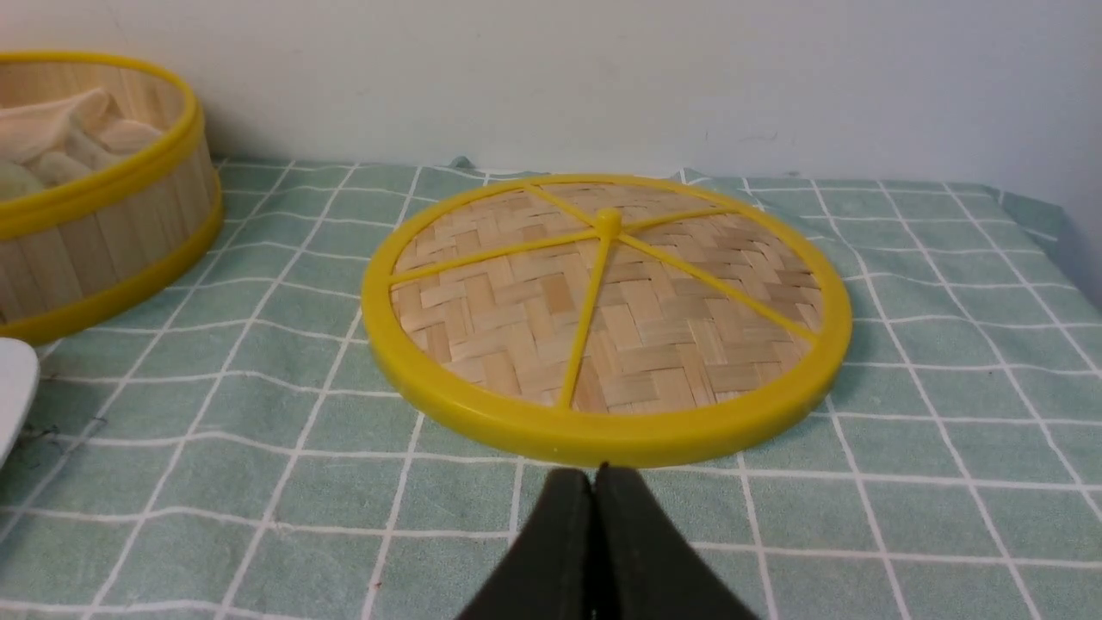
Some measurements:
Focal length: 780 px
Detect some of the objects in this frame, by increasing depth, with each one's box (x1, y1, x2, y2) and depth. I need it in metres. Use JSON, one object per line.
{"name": "white plate", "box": [0, 338, 39, 464], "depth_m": 0.334}
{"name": "yellow bamboo steamer basket", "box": [362, 175, 851, 467], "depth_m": 0.367}
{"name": "yellow bamboo steamer basket", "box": [0, 52, 223, 344], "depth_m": 0.383}
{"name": "beige cloth", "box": [0, 89, 161, 202], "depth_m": 0.483}

